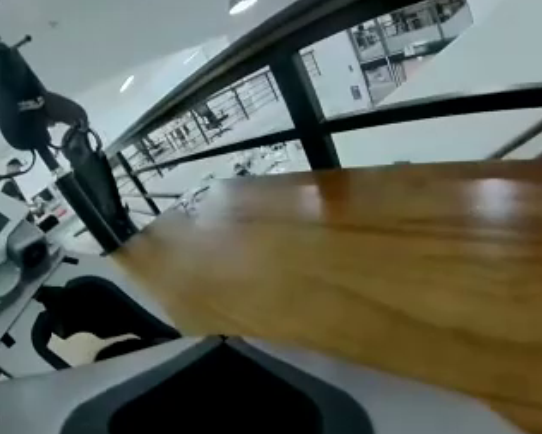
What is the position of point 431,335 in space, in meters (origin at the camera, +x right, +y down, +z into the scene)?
(0.124, 0.089, 0.178)

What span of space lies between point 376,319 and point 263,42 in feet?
1.623

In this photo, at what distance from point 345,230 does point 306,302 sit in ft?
0.357

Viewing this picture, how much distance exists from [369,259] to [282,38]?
41.0cm

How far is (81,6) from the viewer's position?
2359mm

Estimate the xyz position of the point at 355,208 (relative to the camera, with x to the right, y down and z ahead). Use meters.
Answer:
(0.113, -0.011, 0.344)

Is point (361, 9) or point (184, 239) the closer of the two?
point (361, 9)

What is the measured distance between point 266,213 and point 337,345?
0.846ft

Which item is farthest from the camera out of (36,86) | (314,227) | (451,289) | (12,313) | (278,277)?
(36,86)

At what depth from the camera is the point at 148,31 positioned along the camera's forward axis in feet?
11.719

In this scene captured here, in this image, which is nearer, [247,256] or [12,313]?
[12,313]

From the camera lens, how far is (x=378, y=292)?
0.754 ft

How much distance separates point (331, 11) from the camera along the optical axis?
34.9 cm

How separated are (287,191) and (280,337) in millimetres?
285

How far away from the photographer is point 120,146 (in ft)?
4.207

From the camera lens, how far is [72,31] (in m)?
2.531

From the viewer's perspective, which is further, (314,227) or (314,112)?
(314,112)

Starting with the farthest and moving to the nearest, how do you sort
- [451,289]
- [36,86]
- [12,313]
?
[36,86], [451,289], [12,313]

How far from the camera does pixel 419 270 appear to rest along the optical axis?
230mm

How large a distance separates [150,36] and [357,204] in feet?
16.894

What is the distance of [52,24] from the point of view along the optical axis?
2.208 meters

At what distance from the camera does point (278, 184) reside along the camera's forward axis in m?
0.503

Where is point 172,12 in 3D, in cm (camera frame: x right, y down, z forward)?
(-162.5, -367.9, 363.1)
